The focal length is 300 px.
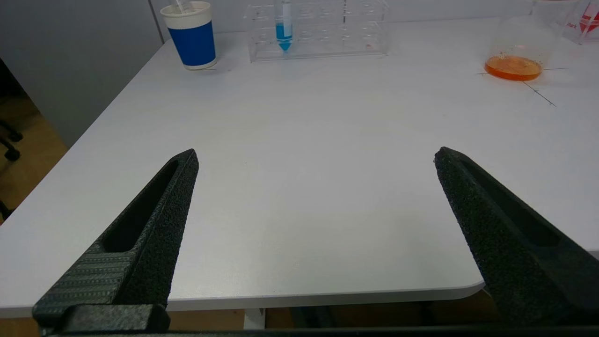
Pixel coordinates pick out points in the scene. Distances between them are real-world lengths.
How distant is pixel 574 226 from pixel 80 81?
1.039m

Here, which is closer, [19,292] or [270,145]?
[19,292]

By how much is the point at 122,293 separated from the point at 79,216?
0.911ft

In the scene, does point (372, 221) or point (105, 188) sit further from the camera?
point (105, 188)

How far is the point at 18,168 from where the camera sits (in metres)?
1.623

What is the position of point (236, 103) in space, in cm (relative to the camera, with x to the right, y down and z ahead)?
(-8.5, -8.8, 42.3)

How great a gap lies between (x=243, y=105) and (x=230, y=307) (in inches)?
10.81

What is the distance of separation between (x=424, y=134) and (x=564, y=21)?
251 mm

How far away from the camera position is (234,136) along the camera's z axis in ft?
1.193

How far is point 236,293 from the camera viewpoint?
21.9 cm

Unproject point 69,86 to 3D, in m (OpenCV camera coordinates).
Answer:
(-0.628, -0.221, 0.828)

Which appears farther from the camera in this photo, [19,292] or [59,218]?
[59,218]

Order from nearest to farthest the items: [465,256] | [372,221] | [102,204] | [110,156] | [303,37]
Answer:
[465,256]
[372,221]
[102,204]
[110,156]
[303,37]

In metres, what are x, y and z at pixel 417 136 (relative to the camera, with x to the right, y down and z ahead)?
(0.137, -0.034, 0.342)

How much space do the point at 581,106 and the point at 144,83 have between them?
2.016 ft

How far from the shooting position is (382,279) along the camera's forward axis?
0.721 feet

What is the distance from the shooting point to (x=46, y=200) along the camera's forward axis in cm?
30.5

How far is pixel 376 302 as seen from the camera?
0.720 feet

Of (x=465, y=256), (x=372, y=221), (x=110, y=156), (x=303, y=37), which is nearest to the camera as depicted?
(x=465, y=256)

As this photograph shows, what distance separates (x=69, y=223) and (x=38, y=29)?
2.327 feet

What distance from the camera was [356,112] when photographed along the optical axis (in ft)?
1.268

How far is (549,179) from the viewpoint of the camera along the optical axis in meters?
0.281

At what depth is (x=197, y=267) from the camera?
0.780 feet
